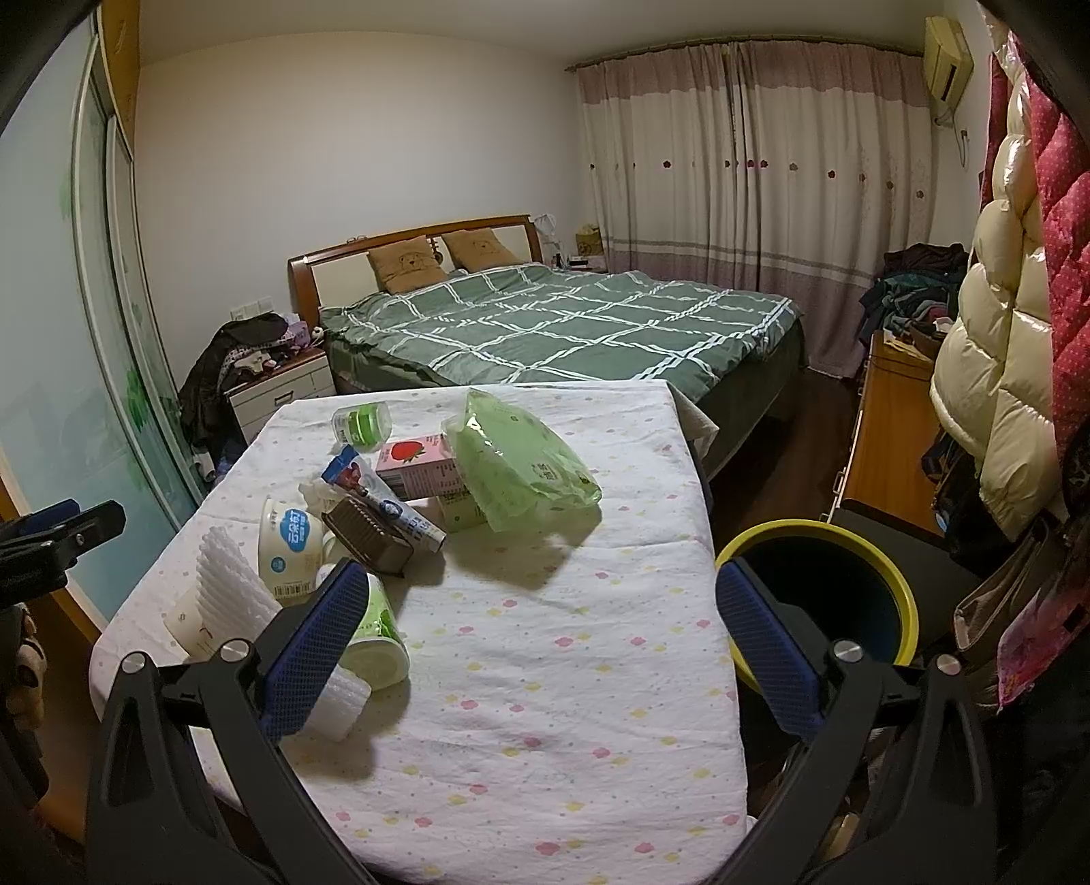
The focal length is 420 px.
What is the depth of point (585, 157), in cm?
315.7
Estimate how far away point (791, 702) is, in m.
0.065
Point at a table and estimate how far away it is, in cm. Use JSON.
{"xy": [546, 647], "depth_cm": 27.0}
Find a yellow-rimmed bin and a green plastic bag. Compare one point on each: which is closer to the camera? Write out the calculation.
Yellow-rimmed bin: pixel (828, 538), depth ≈ 39.1 cm
Green plastic bag: pixel (525, 470), depth ≈ 33.5 cm
Depths: 33.5 < 39.1
Closer to the camera: green plastic bag
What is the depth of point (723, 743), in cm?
18.9
